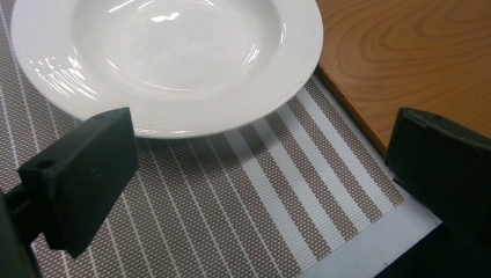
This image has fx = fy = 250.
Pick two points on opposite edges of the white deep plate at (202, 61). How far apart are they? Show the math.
Real size ≈ 18.1 cm
Edges: (22, 68), (314, 68)
Size in pixels = 314 - 22 = 292 px
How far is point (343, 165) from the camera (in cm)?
18.1
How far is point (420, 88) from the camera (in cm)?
21.7
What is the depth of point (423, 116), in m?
0.076
